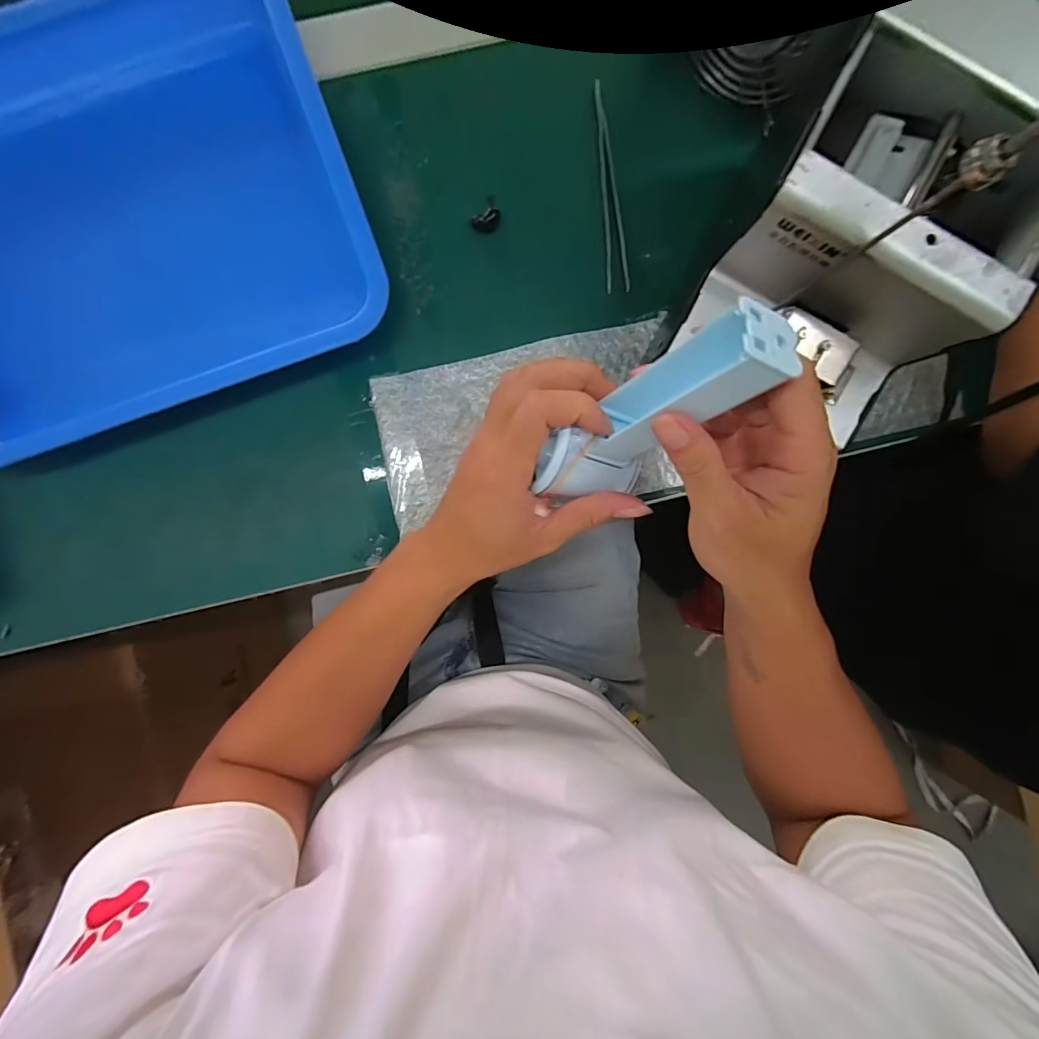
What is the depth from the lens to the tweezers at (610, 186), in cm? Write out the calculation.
Opposite edges: (598, 78), (612, 292)
Actual span across the view ≈ 15.4 cm
Span in pixels = sqrt((612 - 598)^2 + (292 - 78)^2) = 214 px
Focal length ≈ 470 px
Depth = focal length * actual span / span in pixels = 470 * 15.4 / 214 = 33.8 cm
